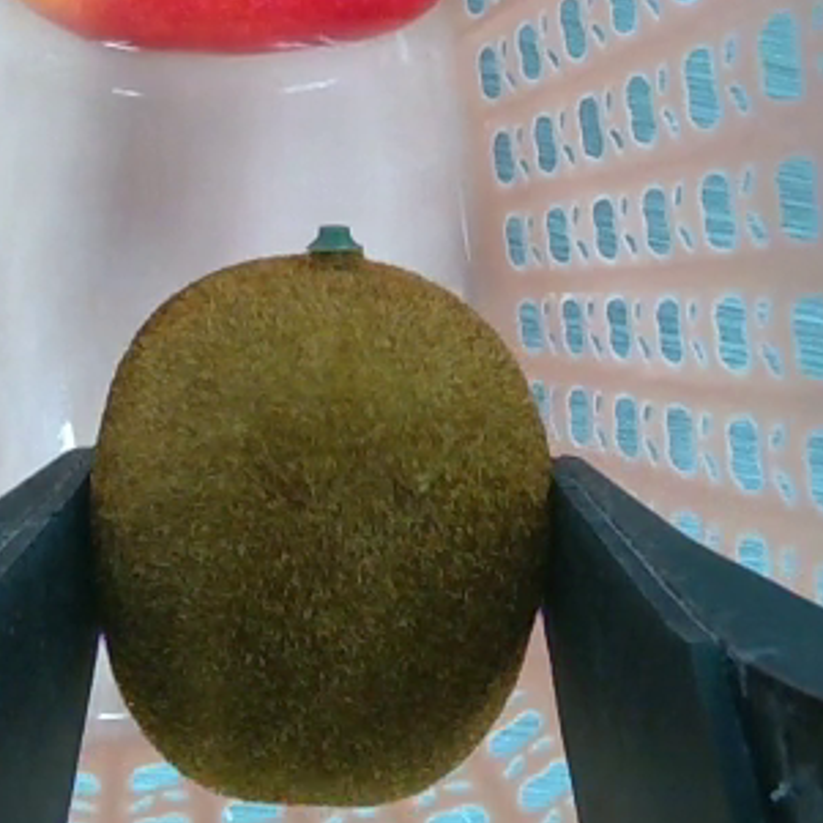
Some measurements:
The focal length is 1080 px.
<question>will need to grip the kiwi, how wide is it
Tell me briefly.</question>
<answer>Side to side, the width of the kiwi is about 52 mm.</answer>
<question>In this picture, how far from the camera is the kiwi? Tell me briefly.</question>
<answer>The kiwi has a depth from the camera of 114 mm.</answer>
